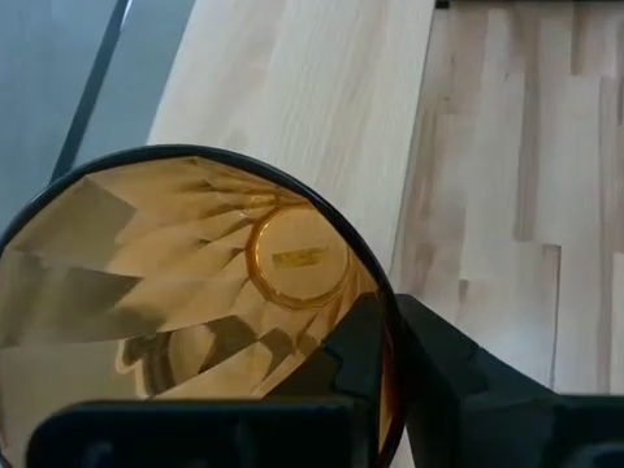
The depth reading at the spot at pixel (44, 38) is 1945 mm.
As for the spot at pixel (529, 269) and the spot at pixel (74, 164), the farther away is the spot at pixel (74, 164).
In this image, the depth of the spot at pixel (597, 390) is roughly 328 mm.
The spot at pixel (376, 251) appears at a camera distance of 259 mm.
